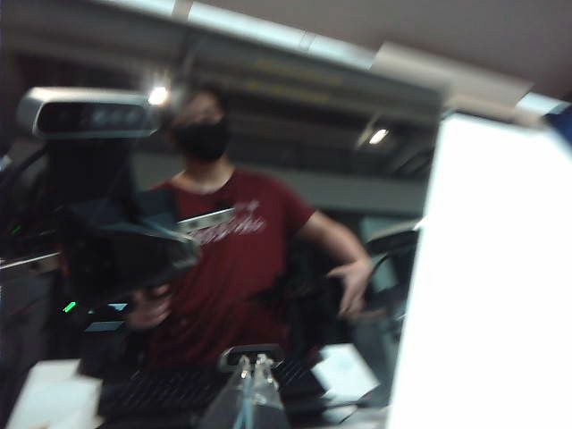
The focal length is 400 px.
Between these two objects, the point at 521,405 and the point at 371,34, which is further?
the point at 371,34

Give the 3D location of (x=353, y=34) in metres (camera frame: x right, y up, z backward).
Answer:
(0.103, 0.305, -0.680)

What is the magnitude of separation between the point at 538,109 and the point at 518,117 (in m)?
0.064

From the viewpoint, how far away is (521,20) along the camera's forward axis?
71.6cm

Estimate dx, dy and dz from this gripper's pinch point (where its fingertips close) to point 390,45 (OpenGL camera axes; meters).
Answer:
(0.182, 0.343, -0.595)

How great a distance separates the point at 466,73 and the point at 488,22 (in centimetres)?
9.4

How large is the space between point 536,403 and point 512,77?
69.8 cm

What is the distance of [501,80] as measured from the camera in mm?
811

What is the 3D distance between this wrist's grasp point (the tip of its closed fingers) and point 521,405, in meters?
0.294

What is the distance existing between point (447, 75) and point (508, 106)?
0.560ft

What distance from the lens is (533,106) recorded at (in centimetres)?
88.1

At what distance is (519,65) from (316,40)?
42.1cm

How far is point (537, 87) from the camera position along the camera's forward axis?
0.849m

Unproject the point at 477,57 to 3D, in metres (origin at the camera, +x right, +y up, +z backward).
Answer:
(0.349, 0.298, -0.764)

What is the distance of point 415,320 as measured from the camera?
33.6cm

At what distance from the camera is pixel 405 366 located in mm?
304

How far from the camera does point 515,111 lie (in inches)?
34.48

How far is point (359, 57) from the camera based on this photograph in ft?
2.350

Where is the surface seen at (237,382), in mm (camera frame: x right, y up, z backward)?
(-27, -82, -202)

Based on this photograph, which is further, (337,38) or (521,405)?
(337,38)

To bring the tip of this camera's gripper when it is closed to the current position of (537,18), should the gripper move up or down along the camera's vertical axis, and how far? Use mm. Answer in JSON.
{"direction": "up", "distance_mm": 396}

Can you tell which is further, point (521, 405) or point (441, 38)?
point (441, 38)

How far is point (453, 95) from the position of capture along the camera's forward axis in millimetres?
778

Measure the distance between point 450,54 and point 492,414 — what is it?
64.5 cm
